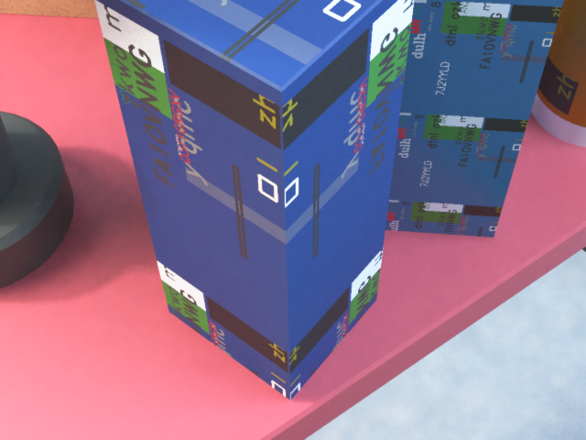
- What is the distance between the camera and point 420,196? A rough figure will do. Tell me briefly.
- Estimated at 434 mm.
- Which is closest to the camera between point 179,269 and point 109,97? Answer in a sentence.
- It's point 179,269.
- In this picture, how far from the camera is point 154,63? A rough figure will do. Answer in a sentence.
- Point 154,63 sits about 280 mm away.
